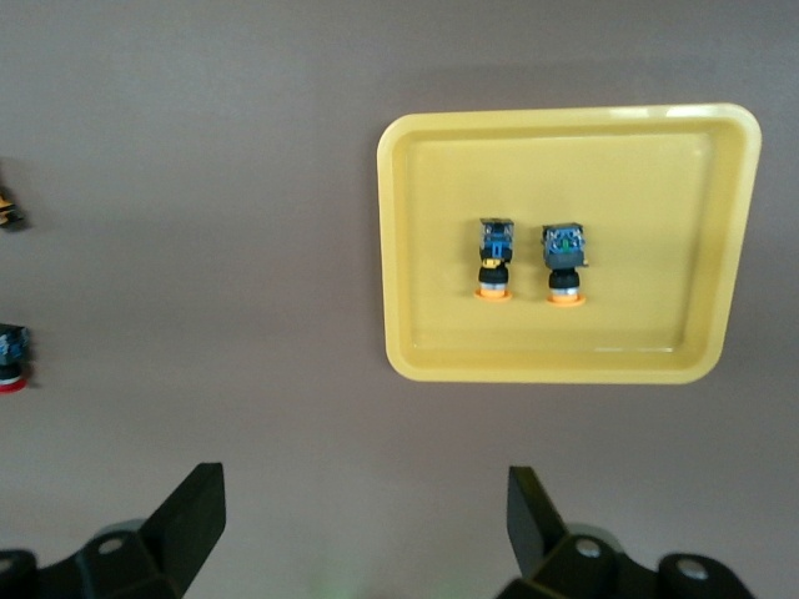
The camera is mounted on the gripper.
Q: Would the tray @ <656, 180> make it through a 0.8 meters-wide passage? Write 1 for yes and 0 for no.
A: 1
